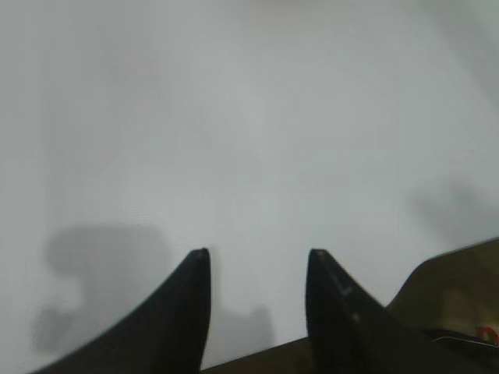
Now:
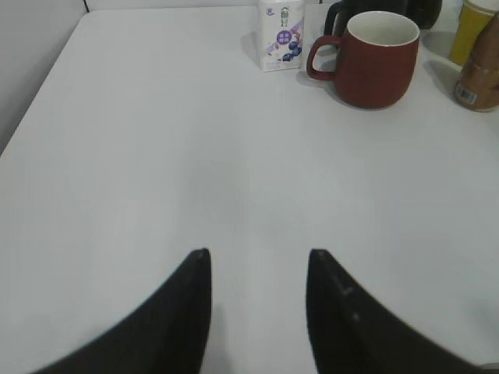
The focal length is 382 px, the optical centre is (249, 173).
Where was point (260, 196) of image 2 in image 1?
[171, 129]
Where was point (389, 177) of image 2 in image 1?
[311, 75]
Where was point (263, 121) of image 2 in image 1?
[155, 29]
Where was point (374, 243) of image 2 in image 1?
[305, 158]
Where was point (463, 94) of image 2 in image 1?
out of view
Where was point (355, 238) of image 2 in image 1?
[284, 157]
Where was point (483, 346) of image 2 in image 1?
[424, 243]
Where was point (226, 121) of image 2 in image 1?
[109, 37]
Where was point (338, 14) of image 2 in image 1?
out of view
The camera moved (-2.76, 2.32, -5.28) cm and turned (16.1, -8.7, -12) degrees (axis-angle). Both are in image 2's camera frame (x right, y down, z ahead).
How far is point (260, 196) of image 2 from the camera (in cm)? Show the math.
In image 1: (171, 129)
Lens distortion: small
Without the rotation = (171, 129) rotated by (-16.1, 8.7, 12) degrees = (229, 227)
Disparity in x = 229 - 260 = -31 px
Pixels from centre = 229 - 249 = -20 px
Depth = (focal length * move right - pixels from centre * move ahead) / disparity = (382 * (-2.76) - (-20) * (-5.28)) / (-31) = (-1054.32 - 105.6) / (-31) = -1159.92 / (-31) = 37.4 cm
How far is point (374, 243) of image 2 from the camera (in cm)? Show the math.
In image 1: (305, 158)
Lens distortion: small
Without the rotation = (305, 158) rotated by (-16.1, 8.7, 12) degrees = (359, 288)
Disparity in y = 288 - 243 = 45 px
Pixels from centre = 288 - 173 = 115 px
Depth = (focal length * move down - pixels from centre * move ahead) / disparity = (382 * 2.32 - 115 * (-5.28)) / 45 = (886.24 - (-607.2)) / 45 = 1493.44 / 45 = 33.2 cm
